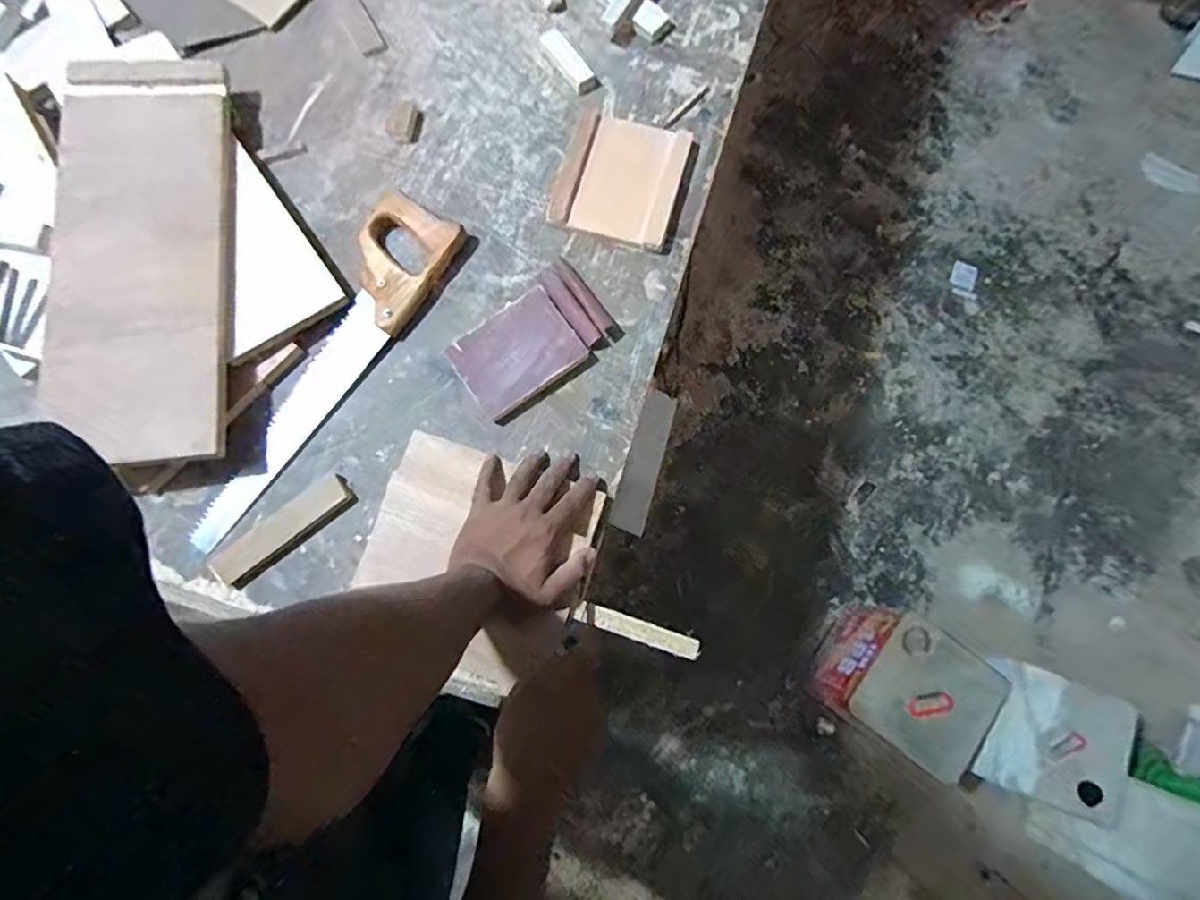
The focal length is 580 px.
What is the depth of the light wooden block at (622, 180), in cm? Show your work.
Endpoints: (560, 165), (681, 198)
Real span: about 14.2 cm
Apparent span = sqrt((681 - 560)^2 + (198 - 165)^2) = 125 px
Depth = focal length * real span / apparent span = 580 * 14.2 / 125 = 65.9 cm
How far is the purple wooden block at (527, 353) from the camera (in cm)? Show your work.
Endpoints: (468, 390), (566, 320)
Real span: about 12.8 cm
Apparent span = sqrt((566 - 468)^2 + (390 - 320)^2) = 120 px
Depth = focal length * real span / apparent span = 580 * 12.8 / 120 = 61.9 cm
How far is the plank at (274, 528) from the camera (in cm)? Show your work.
Endpoints: (217, 579), (347, 483)
Real span: about 16.5 cm
Apparent span = sqrt((347 - 217)^2 + (579 - 483)^2) = 162 px
Depth = focal length * real span / apparent span = 580 * 16.5 / 162 = 59.1 cm
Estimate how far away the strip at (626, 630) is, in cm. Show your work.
Endpoints: (575, 608), (700, 652)
Real span: about 12.6 cm
Apparent span = sqrt((700 - 575)^2 + (652 - 608)^2) = 133 px
Depth = focal length * real span / apparent span = 580 * 12.6 / 133 = 54.9 cm
